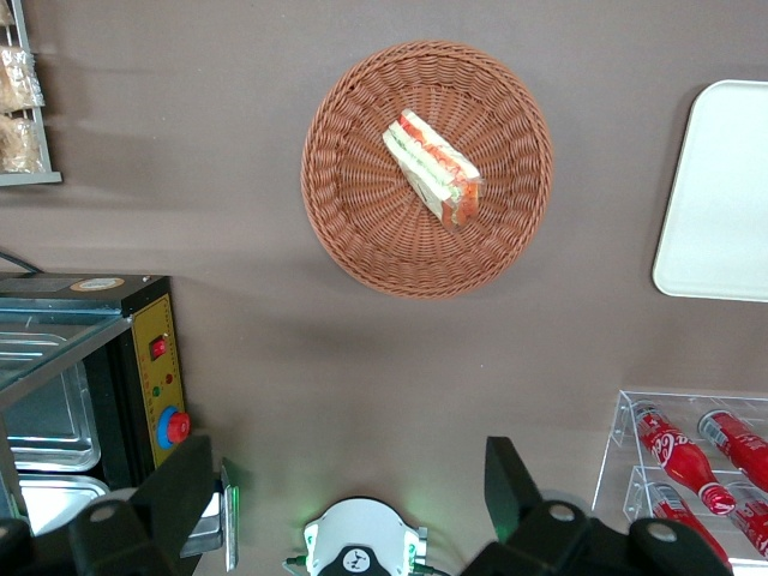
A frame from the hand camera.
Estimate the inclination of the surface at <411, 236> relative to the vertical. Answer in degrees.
88 deg.

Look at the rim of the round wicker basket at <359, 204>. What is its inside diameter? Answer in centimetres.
27.8 centimetres.

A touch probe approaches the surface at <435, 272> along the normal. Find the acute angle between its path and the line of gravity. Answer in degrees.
46 deg.

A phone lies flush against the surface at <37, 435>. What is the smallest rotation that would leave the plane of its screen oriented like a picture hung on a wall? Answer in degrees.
84 deg.

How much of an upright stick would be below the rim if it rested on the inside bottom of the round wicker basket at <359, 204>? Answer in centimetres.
4.5 centimetres.

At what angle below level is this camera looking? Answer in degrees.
73 deg.

